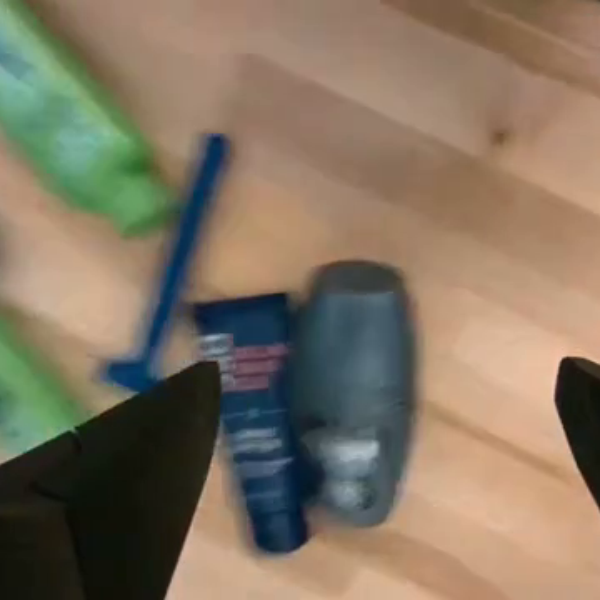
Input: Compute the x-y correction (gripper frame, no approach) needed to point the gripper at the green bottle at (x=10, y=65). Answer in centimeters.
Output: left 12.3 and up 6.5
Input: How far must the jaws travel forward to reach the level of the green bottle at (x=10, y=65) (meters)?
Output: 0.097
